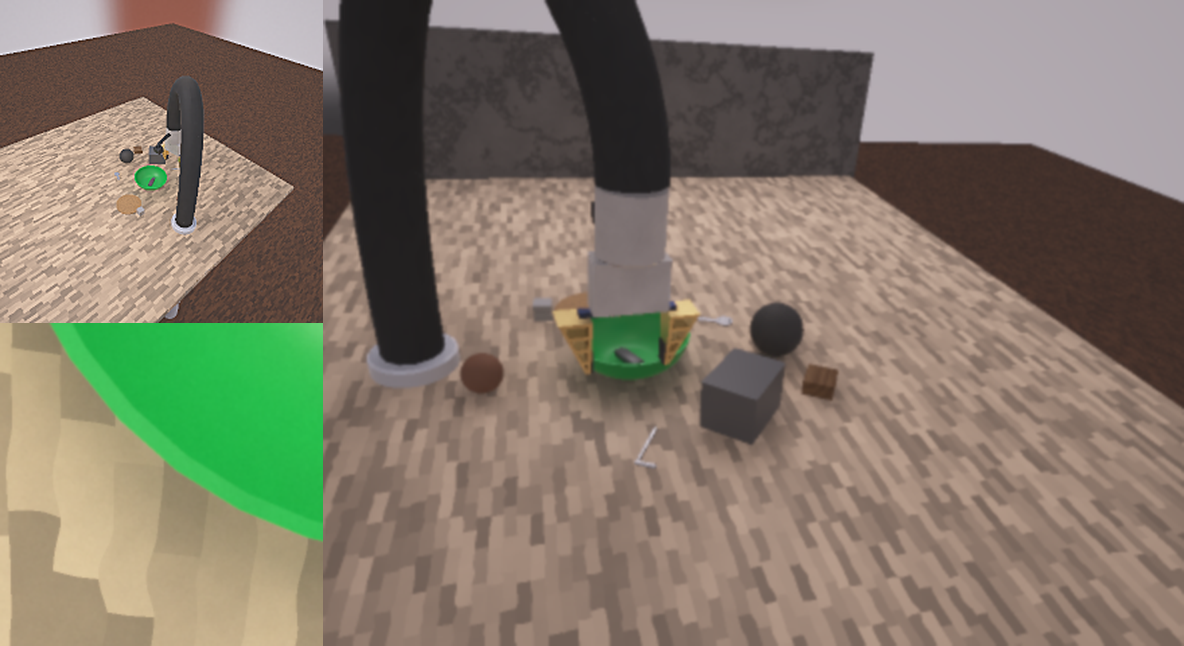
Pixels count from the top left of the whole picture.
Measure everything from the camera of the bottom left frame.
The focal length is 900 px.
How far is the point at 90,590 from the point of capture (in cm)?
19.5

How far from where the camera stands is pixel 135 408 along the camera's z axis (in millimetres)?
141

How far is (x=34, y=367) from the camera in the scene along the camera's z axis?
183mm

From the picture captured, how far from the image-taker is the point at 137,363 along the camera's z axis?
0.149 metres
